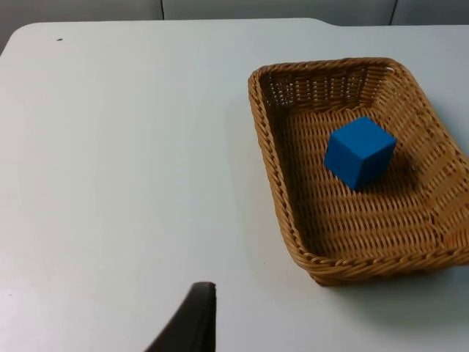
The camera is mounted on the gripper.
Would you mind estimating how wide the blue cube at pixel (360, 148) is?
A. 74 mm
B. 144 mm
A
